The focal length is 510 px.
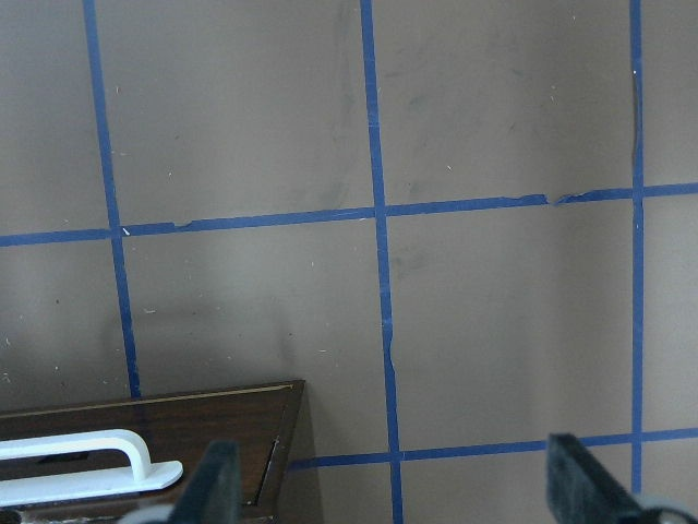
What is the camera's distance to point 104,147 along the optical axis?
17.97 inches

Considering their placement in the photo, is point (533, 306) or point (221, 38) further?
point (533, 306)

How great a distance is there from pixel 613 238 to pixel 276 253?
314 millimetres

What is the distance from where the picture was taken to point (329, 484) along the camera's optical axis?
50.0 centimetres

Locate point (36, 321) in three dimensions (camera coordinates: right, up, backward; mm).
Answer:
(-296, -55, -477)

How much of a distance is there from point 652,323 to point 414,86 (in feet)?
1.039

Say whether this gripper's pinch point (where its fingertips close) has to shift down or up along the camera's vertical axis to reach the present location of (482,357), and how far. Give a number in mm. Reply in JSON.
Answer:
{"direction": "down", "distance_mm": 32}

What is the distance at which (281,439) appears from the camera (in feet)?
1.209

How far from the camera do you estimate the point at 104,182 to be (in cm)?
46.1

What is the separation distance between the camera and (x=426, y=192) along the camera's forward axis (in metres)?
0.464

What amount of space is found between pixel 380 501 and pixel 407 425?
0.276 feet

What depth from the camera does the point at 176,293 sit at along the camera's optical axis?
474 mm

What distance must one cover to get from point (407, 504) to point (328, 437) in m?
0.106

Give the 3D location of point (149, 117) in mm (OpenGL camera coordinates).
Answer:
(-180, 131, -453)

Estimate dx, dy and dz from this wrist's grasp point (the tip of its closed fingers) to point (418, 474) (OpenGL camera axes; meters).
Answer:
(0.055, -0.150, -0.339)

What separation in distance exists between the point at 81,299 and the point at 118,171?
125mm

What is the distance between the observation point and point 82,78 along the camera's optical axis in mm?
448

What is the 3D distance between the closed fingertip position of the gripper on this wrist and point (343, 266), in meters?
0.317

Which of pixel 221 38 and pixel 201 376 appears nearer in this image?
pixel 221 38

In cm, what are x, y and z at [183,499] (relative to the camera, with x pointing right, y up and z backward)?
(-3.7, -5.3, -11.3)

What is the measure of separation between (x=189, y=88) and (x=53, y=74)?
121 mm

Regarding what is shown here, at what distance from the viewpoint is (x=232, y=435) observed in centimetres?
38.8

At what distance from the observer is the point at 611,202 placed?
0.466 m

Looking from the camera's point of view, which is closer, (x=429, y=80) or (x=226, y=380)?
(x=429, y=80)

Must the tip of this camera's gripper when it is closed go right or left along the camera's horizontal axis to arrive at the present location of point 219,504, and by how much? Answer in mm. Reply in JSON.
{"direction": "left", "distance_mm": 44}
